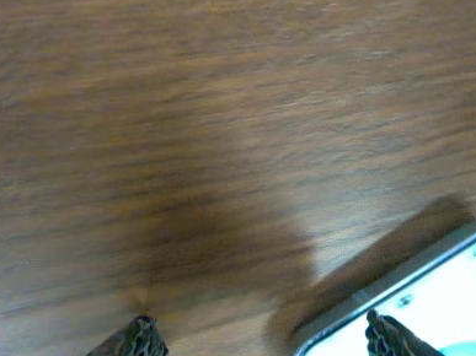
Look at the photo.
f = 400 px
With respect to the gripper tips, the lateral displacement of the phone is 5.2 cm right.
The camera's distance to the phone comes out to 10.8 cm.
